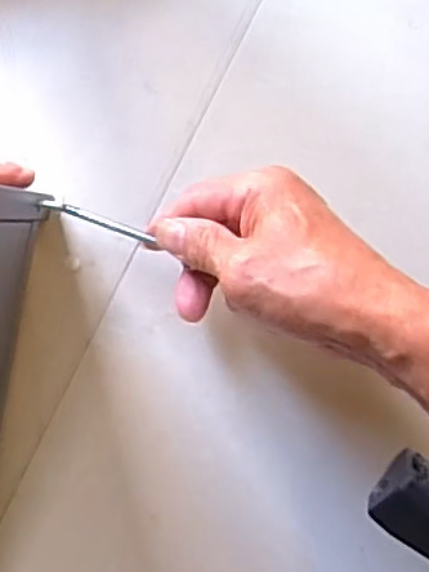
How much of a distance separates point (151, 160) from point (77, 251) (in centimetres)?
6.8

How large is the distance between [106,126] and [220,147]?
68mm

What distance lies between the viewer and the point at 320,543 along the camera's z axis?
444 mm

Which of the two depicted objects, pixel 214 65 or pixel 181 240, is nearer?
pixel 181 240

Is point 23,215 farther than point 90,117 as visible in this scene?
No

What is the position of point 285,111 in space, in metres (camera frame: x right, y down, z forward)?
(0.041, -0.102, 0.424)

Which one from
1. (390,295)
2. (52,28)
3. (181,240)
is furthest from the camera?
(52,28)

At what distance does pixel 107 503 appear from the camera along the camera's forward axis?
44.1cm

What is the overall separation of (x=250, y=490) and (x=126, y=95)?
238 millimetres

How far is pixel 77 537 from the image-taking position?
44.0 cm

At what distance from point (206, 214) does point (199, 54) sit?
0.368 feet

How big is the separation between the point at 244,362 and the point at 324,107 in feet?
0.51

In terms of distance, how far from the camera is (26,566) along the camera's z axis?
17.21 inches

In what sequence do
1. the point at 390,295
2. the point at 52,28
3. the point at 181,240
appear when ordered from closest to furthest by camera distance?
the point at 390,295
the point at 181,240
the point at 52,28

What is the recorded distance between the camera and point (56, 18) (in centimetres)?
41.4

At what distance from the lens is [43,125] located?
41.7 cm

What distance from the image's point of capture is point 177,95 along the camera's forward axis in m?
0.42

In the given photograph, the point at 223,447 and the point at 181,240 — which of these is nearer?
the point at 181,240

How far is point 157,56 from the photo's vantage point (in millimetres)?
420

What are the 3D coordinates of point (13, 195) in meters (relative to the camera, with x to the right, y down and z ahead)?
(-0.102, -0.046, 0.374)

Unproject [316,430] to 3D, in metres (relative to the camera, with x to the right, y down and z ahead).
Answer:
(0.058, 0.081, 0.435)

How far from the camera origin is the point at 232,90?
0.42 metres

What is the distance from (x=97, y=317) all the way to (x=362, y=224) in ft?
0.53
